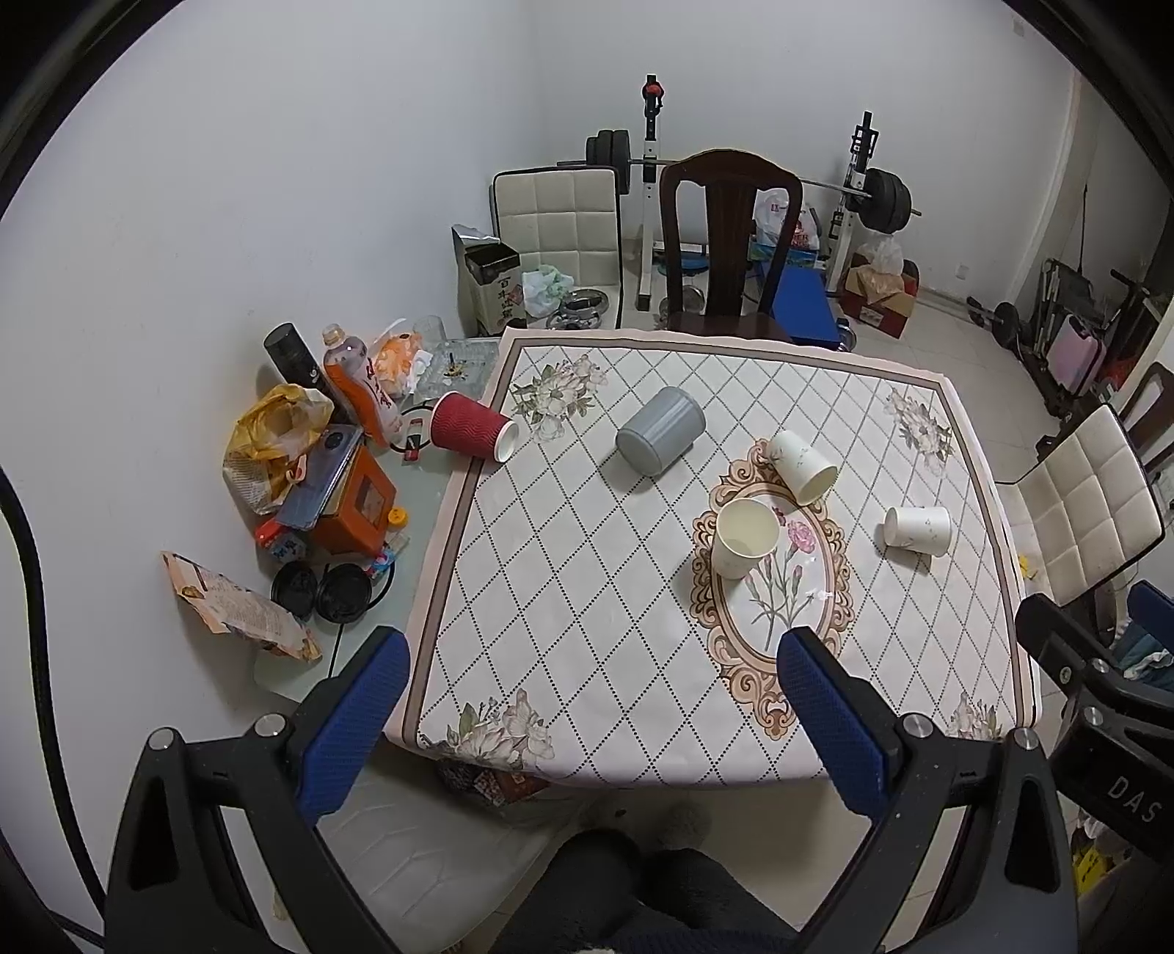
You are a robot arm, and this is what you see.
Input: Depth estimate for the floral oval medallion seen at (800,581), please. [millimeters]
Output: Roughly 516mm.
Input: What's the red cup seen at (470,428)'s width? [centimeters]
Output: roughly 7.2cm
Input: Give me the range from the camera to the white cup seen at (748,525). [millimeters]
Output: About 486mm from the camera.
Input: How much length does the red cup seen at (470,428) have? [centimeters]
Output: 12.8cm.
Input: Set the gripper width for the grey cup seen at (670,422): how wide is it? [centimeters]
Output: Best guess: 8.0cm.
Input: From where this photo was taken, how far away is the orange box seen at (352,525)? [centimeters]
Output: Roughly 51.3cm from the viewpoint.
